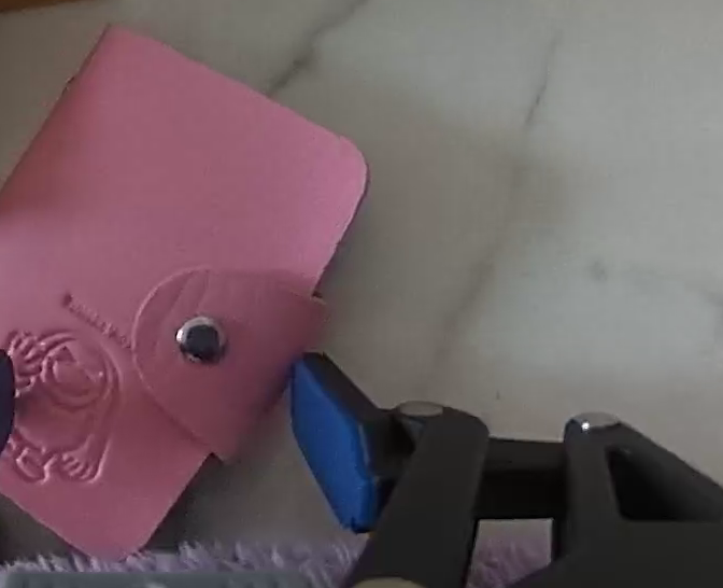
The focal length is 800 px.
Q: Please tell me the depth of the point at (203, 465) as seen from the camera.
A. 0.178 metres
B. 0.289 metres
C. 0.110 metres
D. 0.068 metres
A: A. 0.178 metres
Q: Please tell me the depth of the pink wallet seen at (146, 292) as seen from the camera.
A. 0.251 metres
B. 0.610 metres
C. 0.161 metres
D. 0.391 metres
A: C. 0.161 metres
Q: Please tell me the depth of the point at (156, 24) as seen from the camera.
A. 0.363 metres
B. 0.189 metres
A: B. 0.189 metres
Q: Please tell me the depth of the point at (292, 126) as seen from the camera.
A. 0.724 metres
B. 0.345 metres
C. 0.164 metres
D. 1.518 metres
A: C. 0.164 metres
